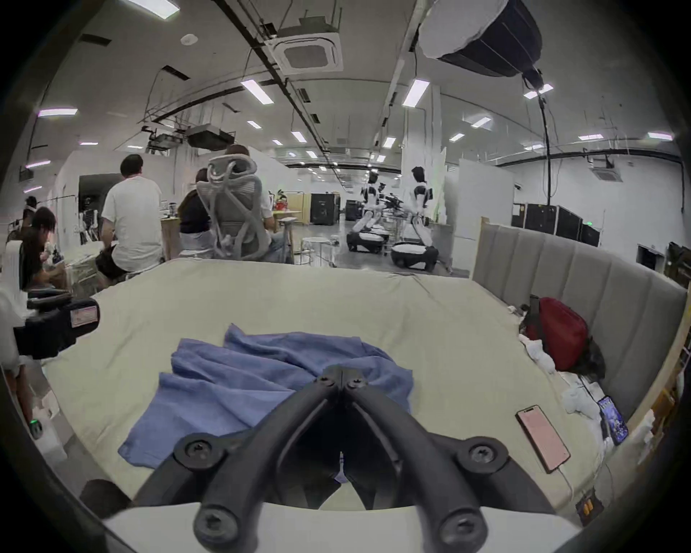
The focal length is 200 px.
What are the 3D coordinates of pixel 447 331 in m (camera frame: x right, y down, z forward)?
(0.311, 0.165, 0.561)

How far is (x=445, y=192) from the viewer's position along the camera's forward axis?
10.644 ft

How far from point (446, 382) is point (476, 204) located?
3059 millimetres

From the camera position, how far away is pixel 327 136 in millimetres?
6765

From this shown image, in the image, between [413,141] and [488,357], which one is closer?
[488,357]

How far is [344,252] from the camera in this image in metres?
3.761

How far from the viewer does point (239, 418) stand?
10.15 inches

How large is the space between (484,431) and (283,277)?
0.908m

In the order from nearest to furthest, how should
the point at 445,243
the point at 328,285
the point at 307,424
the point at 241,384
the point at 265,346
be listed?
the point at 307,424
the point at 241,384
the point at 265,346
the point at 328,285
the point at 445,243

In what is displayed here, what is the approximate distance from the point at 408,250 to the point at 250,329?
2.662 meters

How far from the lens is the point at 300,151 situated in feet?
22.838

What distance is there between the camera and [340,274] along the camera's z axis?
3.323 ft

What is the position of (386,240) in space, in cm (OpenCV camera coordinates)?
(82.1, -72.6, 400.5)

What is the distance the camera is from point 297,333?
0.488m

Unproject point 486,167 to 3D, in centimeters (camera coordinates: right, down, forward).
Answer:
(210.0, -162.2, 229.7)

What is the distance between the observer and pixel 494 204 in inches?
96.56

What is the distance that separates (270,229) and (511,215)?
3.360m

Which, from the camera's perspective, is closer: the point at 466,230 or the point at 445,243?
the point at 466,230

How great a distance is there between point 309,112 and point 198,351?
8.137 meters

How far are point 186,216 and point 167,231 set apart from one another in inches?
38.63

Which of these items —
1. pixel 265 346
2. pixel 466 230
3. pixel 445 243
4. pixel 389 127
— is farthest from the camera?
pixel 389 127

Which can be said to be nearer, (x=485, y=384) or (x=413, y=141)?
(x=485, y=384)

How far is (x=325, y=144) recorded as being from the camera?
703.5 centimetres
